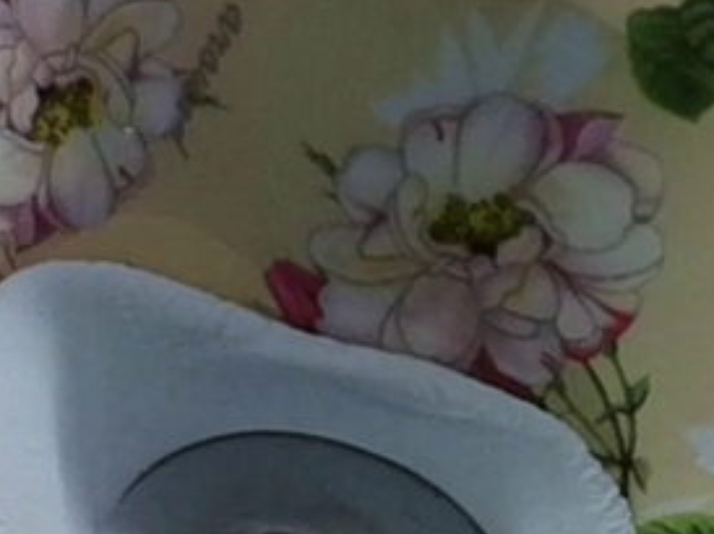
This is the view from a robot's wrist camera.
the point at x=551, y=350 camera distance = 10 centimeters
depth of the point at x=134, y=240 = 11 centimeters
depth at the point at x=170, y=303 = 11 centimeters
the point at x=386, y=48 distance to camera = 9 centimeters
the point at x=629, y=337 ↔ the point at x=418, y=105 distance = 4 centimeters
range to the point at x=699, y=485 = 10 centimeters
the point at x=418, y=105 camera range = 10 centimeters
